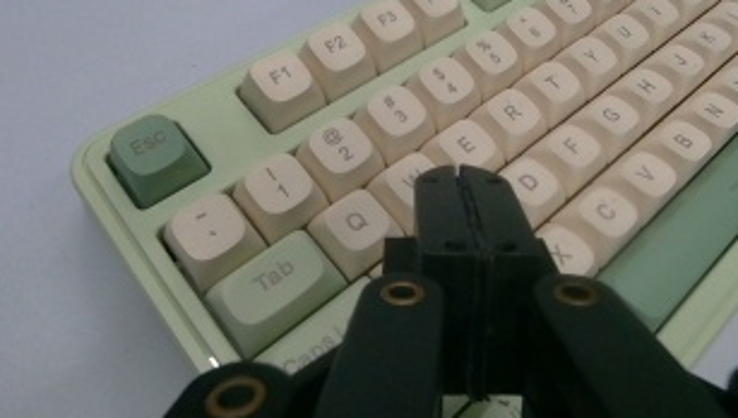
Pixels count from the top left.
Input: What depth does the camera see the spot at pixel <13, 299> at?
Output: 5.8 inches
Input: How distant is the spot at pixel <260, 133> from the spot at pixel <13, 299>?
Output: 3.2 inches
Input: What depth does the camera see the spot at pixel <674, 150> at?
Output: 5.5 inches
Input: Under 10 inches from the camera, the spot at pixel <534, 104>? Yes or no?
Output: yes
